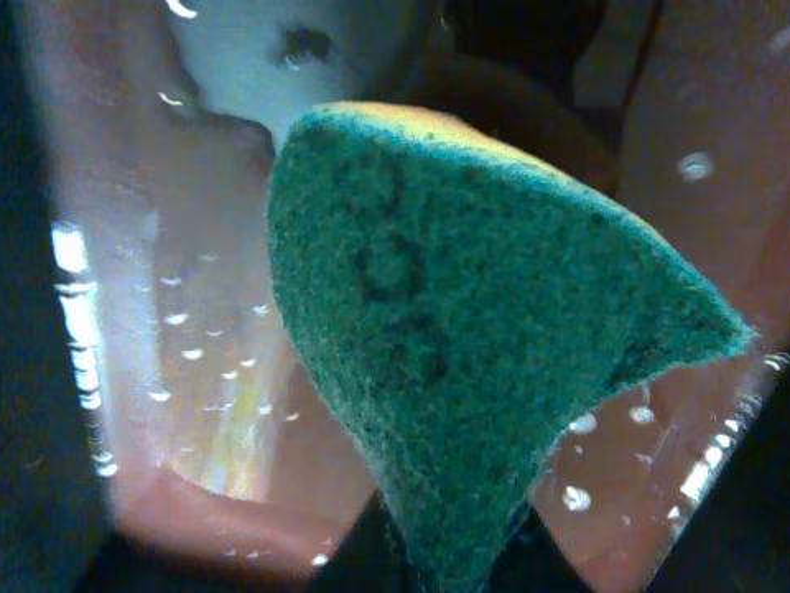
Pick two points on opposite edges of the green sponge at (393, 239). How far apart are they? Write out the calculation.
Real size: about 5.1 cm
Opposite edges: (293, 129), (562, 427)
Size in pixels = sqrt((562 - 293)^2 + (427 - 129)^2) = 401 px
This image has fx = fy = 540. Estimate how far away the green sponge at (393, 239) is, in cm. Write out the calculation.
Depth = focal length * real size / size in pixels = 540 * 5.1 / 401 = 6.9 cm
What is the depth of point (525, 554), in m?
0.062
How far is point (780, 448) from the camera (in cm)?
13.4
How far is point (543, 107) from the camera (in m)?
0.103
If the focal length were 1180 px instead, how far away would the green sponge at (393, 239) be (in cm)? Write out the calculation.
Depth = focal length * real size / size in pixels = 1180 * 5.1 / 401 = 15.0 cm
